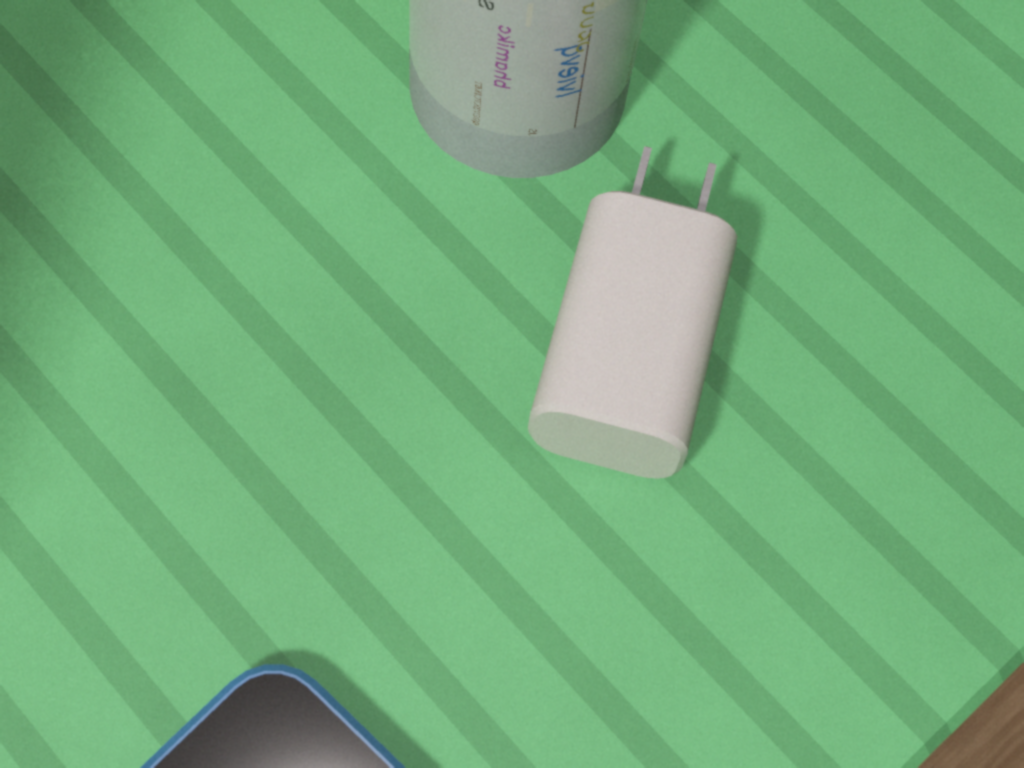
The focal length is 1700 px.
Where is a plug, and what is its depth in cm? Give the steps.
Location: (634, 332)
Edge pixels: (600, 465), (669, 202)
Span in pixels = sqrt((669 - 600)^2 + (465 - 202)^2) = 272 px
True span: about 5.0 cm
Distance from the camera = focal length * true span / span in pixels = 1700 * 5.0 / 272 = 31.2 cm
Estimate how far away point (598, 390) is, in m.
0.293
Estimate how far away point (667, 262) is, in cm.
30.5
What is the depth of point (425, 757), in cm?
28.6
